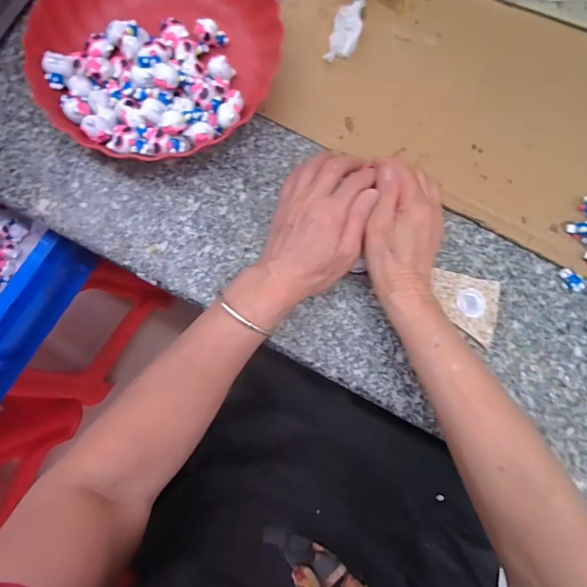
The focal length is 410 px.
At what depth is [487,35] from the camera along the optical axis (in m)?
0.43

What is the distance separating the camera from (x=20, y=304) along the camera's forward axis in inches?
19.92

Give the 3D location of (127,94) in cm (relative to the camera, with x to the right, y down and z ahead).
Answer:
(-16.1, -19.3, 37.0)

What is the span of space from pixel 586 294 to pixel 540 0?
1.054ft

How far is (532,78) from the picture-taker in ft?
1.40

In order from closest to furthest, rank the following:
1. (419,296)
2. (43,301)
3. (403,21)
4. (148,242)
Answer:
(419,296) → (148,242) → (403,21) → (43,301)

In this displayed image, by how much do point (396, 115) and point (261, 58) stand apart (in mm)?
154

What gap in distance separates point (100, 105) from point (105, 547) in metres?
0.37

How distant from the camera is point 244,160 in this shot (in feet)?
1.33

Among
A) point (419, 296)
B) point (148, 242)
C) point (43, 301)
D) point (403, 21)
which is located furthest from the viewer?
point (43, 301)

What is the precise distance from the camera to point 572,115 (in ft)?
1.40

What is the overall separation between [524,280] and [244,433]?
315mm

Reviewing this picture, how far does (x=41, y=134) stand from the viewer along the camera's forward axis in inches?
15.65

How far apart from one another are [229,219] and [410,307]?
0.19 m

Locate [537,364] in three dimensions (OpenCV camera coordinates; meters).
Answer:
(0.223, 0.063, 0.388)

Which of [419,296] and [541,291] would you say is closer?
[419,296]

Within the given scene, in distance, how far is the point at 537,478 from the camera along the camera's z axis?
0.26 metres

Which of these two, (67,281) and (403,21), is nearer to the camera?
(403,21)

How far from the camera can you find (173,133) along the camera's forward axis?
0.35m

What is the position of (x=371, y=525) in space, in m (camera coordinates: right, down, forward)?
(0.075, 0.220, 0.419)

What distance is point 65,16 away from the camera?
1.270ft

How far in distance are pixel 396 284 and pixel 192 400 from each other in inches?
7.28
